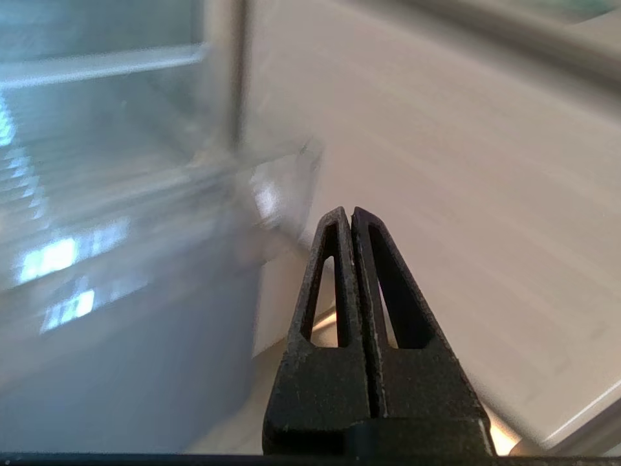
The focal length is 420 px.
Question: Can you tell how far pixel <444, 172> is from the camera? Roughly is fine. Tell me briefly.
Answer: Looking through the camera, pixel <444, 172> is about 37 cm away.

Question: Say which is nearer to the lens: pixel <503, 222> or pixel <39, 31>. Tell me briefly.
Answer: Checking pixel <503, 222> against pixel <39, 31>, the one with less depth is pixel <503, 222>.

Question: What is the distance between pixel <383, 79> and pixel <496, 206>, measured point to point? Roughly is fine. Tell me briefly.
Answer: Going straight from pixel <383, 79> to pixel <496, 206> covers 15 cm.

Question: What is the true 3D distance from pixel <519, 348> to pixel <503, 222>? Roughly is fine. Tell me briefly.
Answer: distance from pixel <519, 348> to pixel <503, 222> is roughly 13 cm

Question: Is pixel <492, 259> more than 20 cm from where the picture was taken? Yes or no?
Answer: yes

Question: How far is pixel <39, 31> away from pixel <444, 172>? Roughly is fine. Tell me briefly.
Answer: Measured point to point, pixel <39, 31> and pixel <444, 172> are 44 cm apart.

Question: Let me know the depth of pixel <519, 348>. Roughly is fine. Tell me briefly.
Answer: Seen from the camera, pixel <519, 348> lies at a depth of 38 cm.

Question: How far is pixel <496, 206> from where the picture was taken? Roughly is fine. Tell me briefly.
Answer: Measured from the camera, pixel <496, 206> is 34 cm away.

